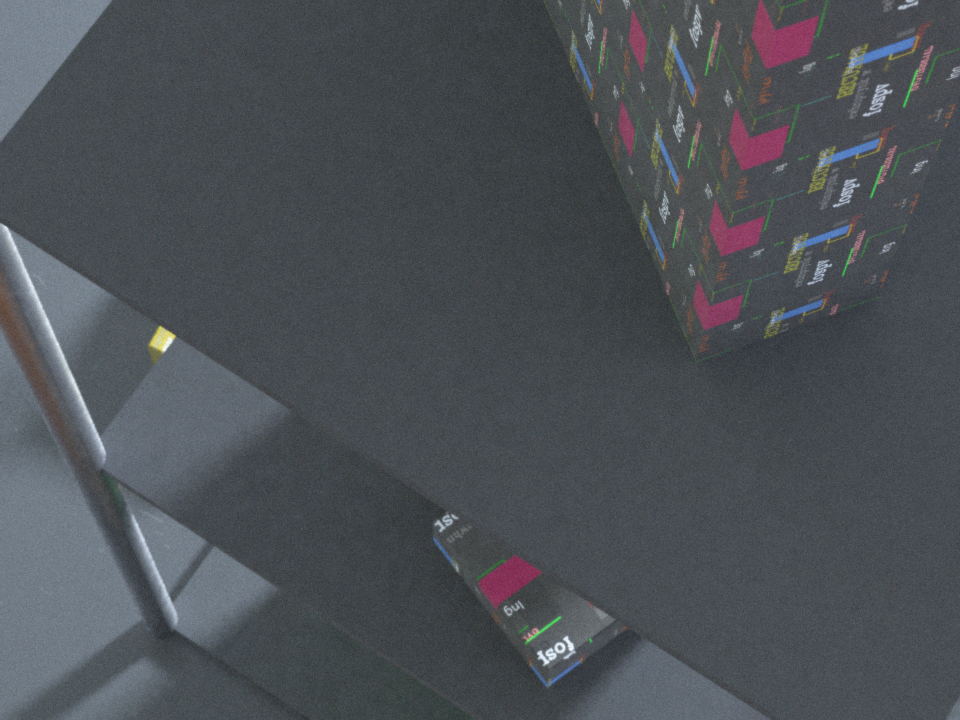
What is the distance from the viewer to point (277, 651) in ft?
4.185

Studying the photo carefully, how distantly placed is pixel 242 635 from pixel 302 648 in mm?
29

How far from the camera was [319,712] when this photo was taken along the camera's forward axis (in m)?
1.266

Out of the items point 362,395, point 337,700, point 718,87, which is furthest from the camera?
point 337,700

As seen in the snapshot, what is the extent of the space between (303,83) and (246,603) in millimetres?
530

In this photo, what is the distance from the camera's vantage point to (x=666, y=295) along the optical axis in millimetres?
773

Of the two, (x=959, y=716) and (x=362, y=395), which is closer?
(x=362, y=395)

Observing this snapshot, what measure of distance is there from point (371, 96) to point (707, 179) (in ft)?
0.498

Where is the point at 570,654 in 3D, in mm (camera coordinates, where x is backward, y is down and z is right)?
(-979, 106, 32)

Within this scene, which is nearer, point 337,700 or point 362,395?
point 362,395

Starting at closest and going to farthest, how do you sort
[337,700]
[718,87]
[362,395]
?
[718,87]
[362,395]
[337,700]

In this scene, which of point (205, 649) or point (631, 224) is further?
point (205, 649)

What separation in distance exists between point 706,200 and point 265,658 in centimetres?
63.8

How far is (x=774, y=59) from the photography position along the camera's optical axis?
57.9cm

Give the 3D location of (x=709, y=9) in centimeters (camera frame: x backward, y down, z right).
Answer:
(-61.2, -7.9, 5.1)

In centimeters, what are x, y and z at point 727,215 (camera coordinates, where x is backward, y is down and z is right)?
(-66.5, -3.5, 6.0)

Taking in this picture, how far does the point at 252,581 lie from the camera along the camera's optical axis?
50.64 inches

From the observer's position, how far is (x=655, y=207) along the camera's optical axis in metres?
0.747

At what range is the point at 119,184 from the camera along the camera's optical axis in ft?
2.571

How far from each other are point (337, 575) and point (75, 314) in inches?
14.43

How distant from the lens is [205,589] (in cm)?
128.5

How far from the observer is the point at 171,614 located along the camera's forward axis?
1260mm

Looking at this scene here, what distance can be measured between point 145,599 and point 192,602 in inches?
2.89
